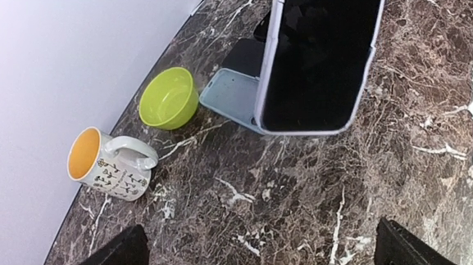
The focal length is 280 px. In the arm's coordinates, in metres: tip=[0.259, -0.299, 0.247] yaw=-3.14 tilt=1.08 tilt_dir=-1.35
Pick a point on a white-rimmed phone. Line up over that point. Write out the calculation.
White-rimmed phone: at (326, 7)
Where the gripper would land: (340, 254)
Gap right in the image ≈ 0.039 m, after correcting for the viewing angle (in raw pixels, the point is left of the landing spot)
Gap up in the image ≈ 0.123 m
Image right, in the arm's axes = (cos(yaw), sin(yaw)) = (cos(-3.14), sin(-3.14)) = (-1.000, -0.002)
Image up, in the arm's axes = (-sin(yaw), cos(yaw)) = (0.002, -1.000)
Move = gap right × image right + gap up × image up = 0.039 × (-1.000, -0.002) + 0.123 × (0.002, -1.000) = (-0.039, -0.123) m
Goal = tip + move = (0.259, -0.299) + (-0.039, -0.123) = (0.220, -0.422) m
Distance to move = √((-0.039)² + (-0.123)²) = 0.129 m
Lined up before the move (within 0.02 m)? 0.129 ≥ 0.02, so no
